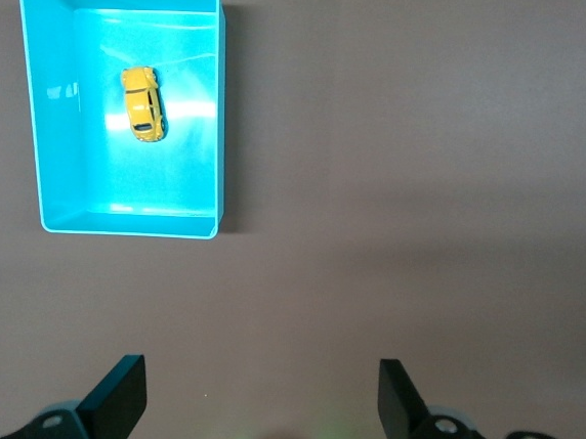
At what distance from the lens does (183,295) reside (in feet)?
2.136

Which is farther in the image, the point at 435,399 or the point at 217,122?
the point at 435,399

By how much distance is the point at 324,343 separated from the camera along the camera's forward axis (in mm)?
665

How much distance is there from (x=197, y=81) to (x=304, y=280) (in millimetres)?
349

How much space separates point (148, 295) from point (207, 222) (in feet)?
0.571

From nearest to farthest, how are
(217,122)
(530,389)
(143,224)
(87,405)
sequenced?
(87,405), (217,122), (143,224), (530,389)

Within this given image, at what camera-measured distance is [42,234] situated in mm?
634

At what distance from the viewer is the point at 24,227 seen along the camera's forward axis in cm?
63.2

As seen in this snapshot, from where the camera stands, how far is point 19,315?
0.660 meters

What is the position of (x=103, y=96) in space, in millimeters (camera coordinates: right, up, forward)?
(-285, 185, 597)

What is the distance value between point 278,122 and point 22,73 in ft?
1.278

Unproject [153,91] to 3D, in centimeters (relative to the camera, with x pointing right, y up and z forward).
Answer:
(-20.2, 18.5, 57.5)

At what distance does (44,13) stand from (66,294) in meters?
0.420

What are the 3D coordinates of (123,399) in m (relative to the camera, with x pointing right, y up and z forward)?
(-0.056, -0.060, 0.128)

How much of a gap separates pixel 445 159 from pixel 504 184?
103 mm

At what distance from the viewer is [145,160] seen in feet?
2.014

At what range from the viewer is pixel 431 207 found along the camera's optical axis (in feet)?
2.042

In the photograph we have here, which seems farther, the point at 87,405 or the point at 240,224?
the point at 240,224

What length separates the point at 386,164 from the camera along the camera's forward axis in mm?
611

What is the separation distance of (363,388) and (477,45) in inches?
22.56

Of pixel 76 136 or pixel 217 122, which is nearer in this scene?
pixel 217 122

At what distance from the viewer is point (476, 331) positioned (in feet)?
2.166

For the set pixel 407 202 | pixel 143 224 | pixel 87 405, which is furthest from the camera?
pixel 407 202
